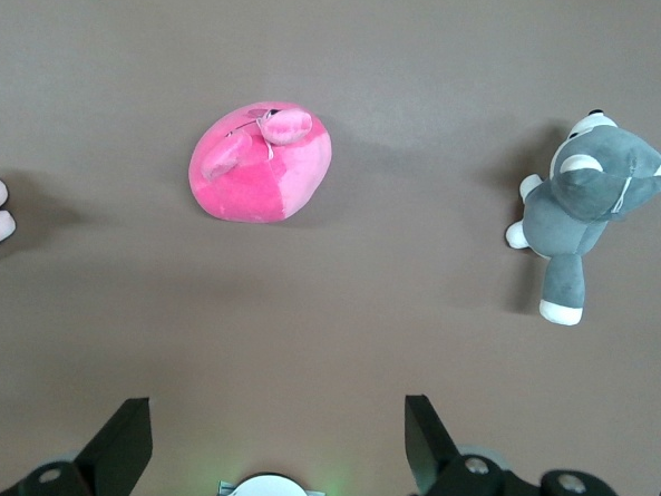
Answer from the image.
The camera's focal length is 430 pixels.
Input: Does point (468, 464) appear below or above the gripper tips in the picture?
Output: Below.
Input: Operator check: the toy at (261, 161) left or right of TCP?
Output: Left.
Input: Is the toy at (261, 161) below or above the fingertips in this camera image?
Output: Above.
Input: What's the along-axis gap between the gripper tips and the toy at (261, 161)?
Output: 12.8in.
